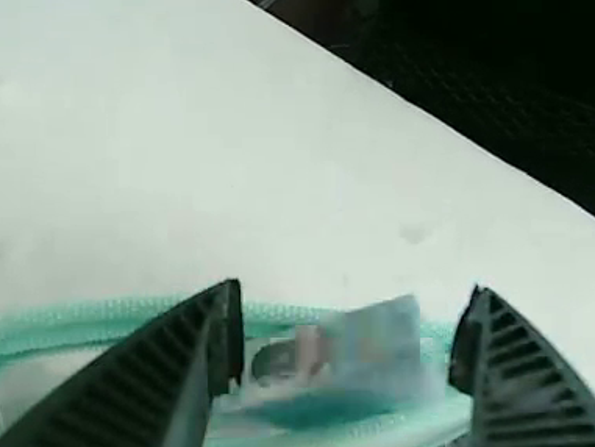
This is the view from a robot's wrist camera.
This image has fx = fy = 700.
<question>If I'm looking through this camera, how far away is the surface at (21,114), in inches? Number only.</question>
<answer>16.8</answer>
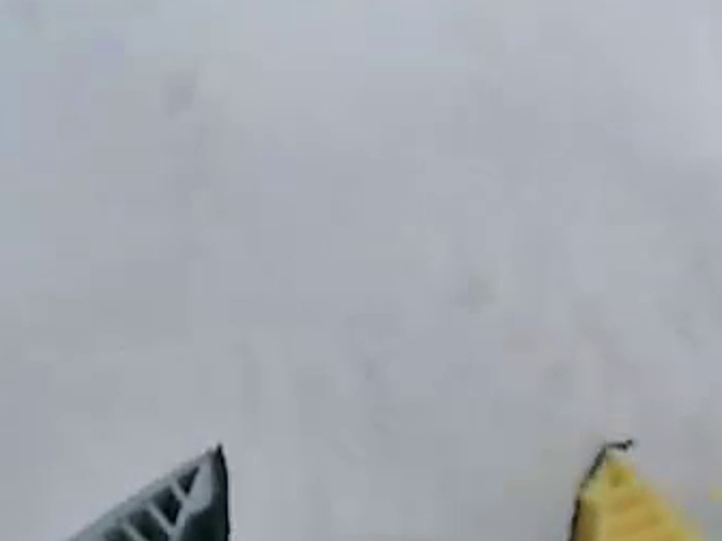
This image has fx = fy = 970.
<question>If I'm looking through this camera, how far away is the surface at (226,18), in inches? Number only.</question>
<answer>15.3</answer>
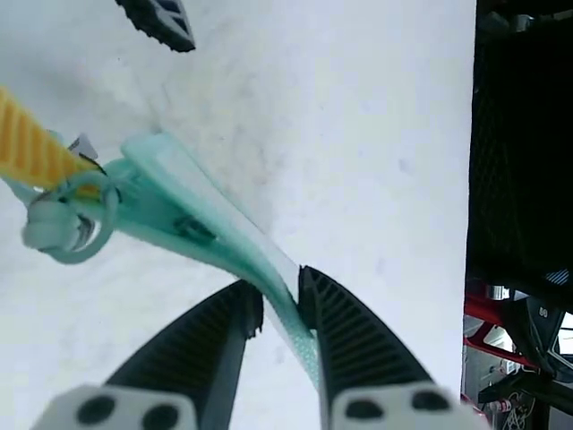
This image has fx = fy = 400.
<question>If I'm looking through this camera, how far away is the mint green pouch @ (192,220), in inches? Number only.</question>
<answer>5.1</answer>
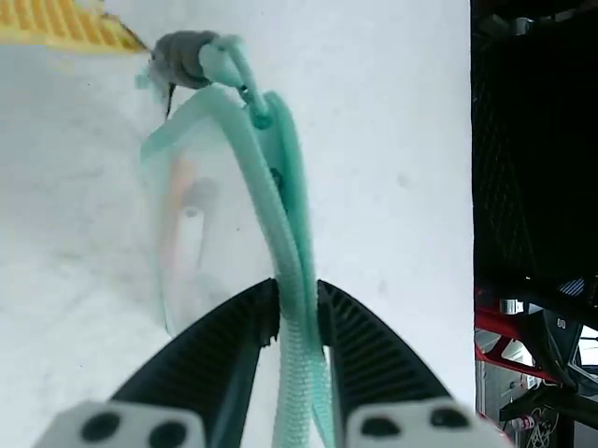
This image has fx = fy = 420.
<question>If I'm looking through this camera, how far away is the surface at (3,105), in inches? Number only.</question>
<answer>9.0</answer>
